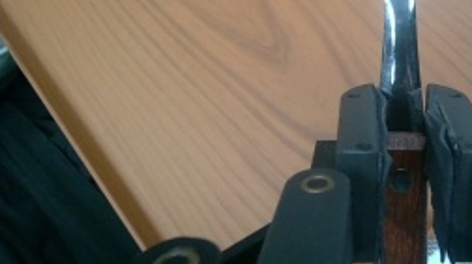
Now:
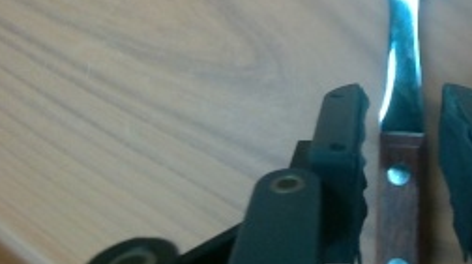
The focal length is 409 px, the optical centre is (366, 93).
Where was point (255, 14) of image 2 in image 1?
[284, 21]
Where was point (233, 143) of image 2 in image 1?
[245, 86]
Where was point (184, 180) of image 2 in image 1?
[207, 100]
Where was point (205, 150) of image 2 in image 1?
[226, 86]
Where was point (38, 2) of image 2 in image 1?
out of view
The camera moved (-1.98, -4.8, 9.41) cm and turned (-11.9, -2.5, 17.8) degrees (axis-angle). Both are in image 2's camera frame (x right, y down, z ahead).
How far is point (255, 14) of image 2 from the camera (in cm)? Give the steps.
Same point in image 1: (284, 21)
Lens distortion: small
Corrected for the turn = (284, 21) rotated by (11.9, 2.5, -17.8) degrees = (266, -41)
Parallax in y = -41 - 14 = -55 px
Pixels from centre = -41 - 93 = -134 px
Depth = (focal length × move down - pixels from centre × move ahead) / parallax = (409 × (-4.8) - (-134) × 9.41) / (-55) = (-1963.2 - (-1260.94)) / (-55) = -702.26 / (-55) = 12.8 cm
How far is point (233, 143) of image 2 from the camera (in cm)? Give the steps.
Same point in image 1: (245, 86)
Lens distortion: small
Corrected for the turn = (245, 86) rotated by (11.9, 2.5, -17.8) degrees = (253, 37)
Parallax in y = 37 - 143 = -106 px
Pixels from centre = 37 - 93 = -56 px
Depth = (focal length × move down - pixels from centre × move ahead) / parallax = (409 × (-4.8) - (-56) × 9.41) / (-106) = (-1963.2 - (-526.96)) / (-106) = -1436.24 / (-106) = 13.5 cm
